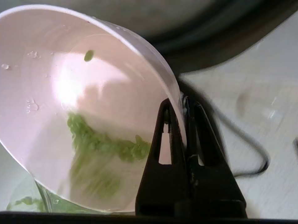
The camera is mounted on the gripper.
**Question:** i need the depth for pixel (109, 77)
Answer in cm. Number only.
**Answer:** 18.2

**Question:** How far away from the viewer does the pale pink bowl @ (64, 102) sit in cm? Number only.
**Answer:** 20.6

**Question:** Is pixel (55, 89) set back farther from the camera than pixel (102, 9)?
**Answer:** No.

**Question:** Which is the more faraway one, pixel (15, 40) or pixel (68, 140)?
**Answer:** pixel (68, 140)

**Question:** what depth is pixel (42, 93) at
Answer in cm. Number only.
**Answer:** 19.5

